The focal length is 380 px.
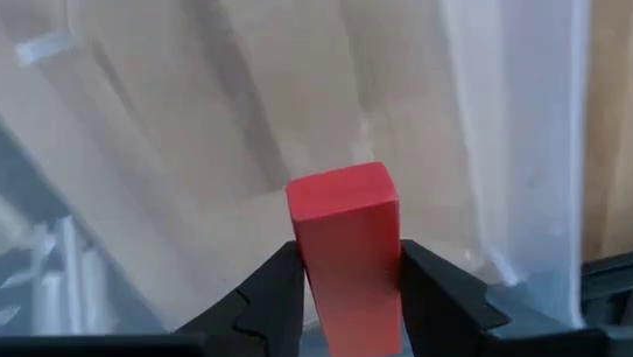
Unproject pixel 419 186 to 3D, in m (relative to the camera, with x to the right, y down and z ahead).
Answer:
(0.043, 0.003, 0.158)

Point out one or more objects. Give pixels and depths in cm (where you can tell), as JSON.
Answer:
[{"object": "clear bin", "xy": [497, 155]}, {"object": "red block", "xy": [344, 260], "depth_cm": 9.3}]

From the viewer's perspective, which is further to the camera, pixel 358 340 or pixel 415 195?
pixel 415 195

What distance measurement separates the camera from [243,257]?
0.567 ft

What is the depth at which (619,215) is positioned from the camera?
0.564ft

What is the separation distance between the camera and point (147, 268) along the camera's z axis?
17.4 centimetres

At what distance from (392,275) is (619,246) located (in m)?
0.154

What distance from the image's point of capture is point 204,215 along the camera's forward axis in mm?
160

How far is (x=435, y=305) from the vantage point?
75 millimetres

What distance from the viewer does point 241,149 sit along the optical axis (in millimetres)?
147

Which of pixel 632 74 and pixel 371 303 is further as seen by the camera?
pixel 632 74

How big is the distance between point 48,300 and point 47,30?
130mm

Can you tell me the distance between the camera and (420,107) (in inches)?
5.56

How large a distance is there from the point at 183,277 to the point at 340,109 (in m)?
0.109

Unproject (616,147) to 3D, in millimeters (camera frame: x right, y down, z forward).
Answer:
(123, -13, 154)

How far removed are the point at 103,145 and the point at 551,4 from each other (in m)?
0.165

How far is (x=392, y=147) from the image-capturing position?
0.149 metres
